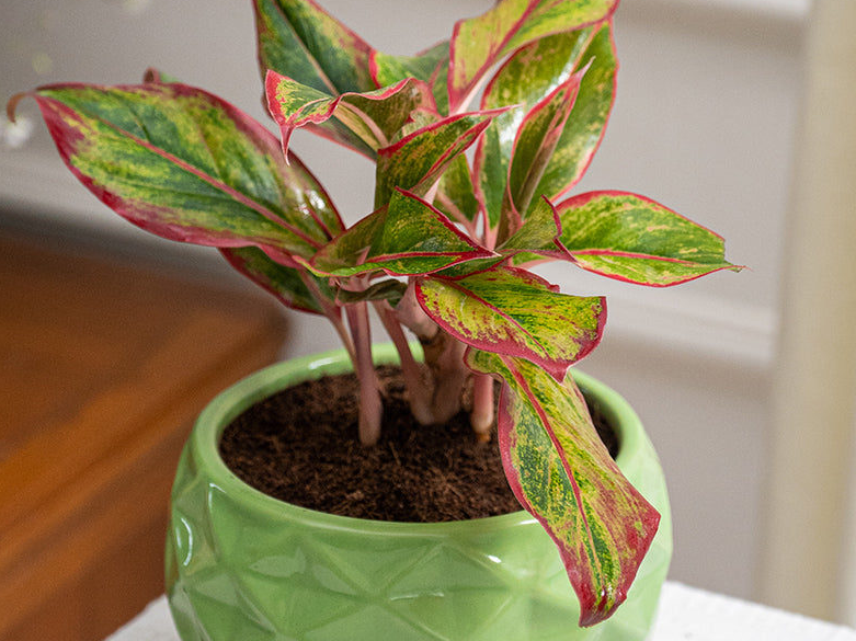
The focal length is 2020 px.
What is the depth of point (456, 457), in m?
0.639
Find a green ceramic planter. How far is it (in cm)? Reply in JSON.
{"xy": [395, 624], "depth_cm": 59.3}
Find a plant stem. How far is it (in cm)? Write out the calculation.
Location: (365, 377)
Endpoints: (357, 305), (372, 445)
Size in pixels = √((372 − 357)² + (445 − 305)²) = 141 px
Real size ≈ 4.5 cm
Depth = focal length × real size / size in pixels = 2020 × 4.5 / 141 = 64.5 cm
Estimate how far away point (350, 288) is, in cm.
59.4
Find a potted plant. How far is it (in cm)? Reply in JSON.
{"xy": [458, 342], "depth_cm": 63.2}
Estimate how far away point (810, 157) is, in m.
0.949
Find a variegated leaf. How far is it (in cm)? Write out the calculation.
Location: (186, 167)
Endpoints: (16, 98), (339, 231)
Size in pixels = √((339 − 16)² + (231 − 98)²) = 349 px
Real size ≈ 10.7 cm
Depth = focal length × real size / size in pixels = 2020 × 10.7 / 349 = 61.9 cm
